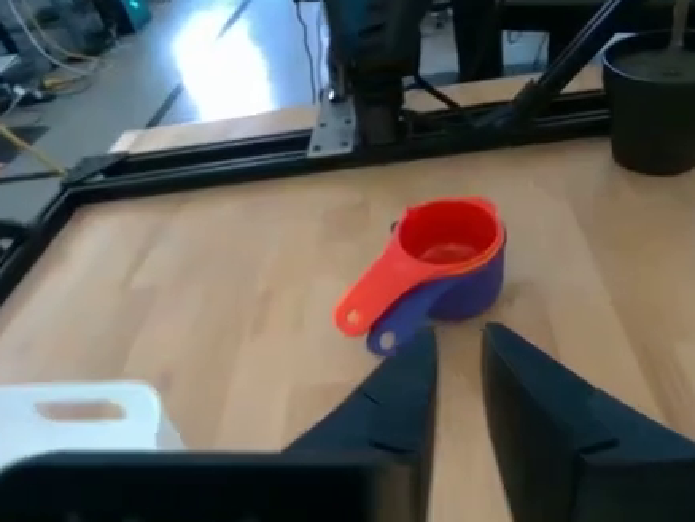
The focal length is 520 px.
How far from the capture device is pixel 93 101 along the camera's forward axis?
144.39 inches

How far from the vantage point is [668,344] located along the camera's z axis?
31.8cm

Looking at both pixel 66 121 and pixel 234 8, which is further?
pixel 234 8

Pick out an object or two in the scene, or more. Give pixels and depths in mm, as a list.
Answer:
- navy cup (460, 287): 343 mm

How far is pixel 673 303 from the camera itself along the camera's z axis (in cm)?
34.2

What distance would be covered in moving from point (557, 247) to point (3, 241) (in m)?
0.558

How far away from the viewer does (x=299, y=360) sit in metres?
0.386

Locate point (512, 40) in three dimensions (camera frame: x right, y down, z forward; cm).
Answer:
(27.5, -36.7, 82.9)

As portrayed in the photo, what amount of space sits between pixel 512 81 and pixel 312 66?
2863mm

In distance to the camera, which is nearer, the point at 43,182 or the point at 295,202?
the point at 295,202

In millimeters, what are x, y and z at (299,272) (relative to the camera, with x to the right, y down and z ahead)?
(-40, 11, 462)

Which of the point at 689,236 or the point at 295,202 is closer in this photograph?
the point at 689,236

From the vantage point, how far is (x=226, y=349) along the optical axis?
1.355ft

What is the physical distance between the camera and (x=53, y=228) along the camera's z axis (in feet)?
1.960

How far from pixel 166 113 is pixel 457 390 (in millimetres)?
3269

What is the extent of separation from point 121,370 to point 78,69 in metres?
4.572

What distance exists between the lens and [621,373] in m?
0.312

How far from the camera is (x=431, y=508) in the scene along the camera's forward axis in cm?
28.0
